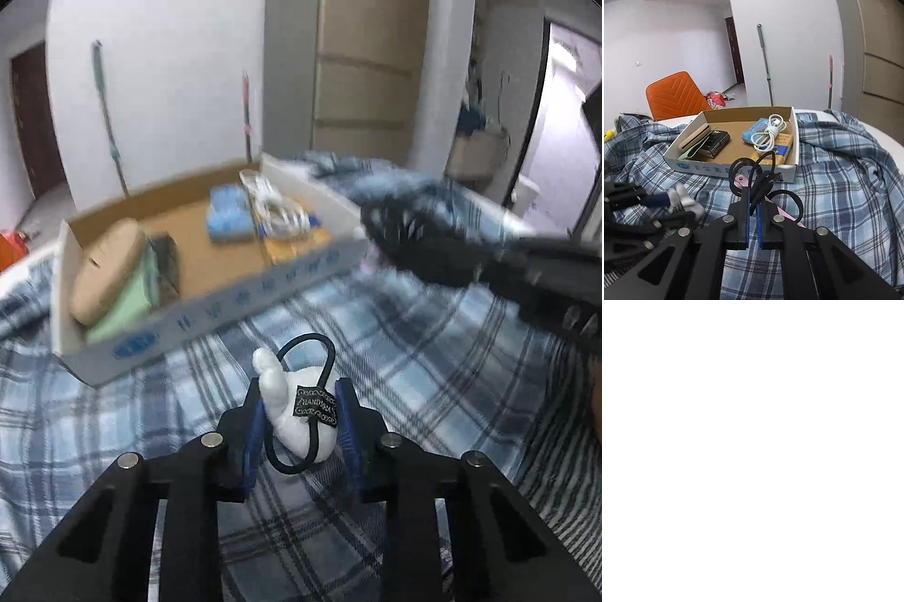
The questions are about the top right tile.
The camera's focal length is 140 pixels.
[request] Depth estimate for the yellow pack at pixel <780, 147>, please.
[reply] roughly 0.241 m
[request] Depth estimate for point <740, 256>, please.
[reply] roughly 0.131 m
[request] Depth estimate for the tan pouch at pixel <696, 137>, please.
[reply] roughly 0.243 m
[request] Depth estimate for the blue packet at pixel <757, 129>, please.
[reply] roughly 0.276 m
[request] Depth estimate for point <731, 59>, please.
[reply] roughly 3.458 m
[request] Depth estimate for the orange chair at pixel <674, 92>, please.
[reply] roughly 0.795 m
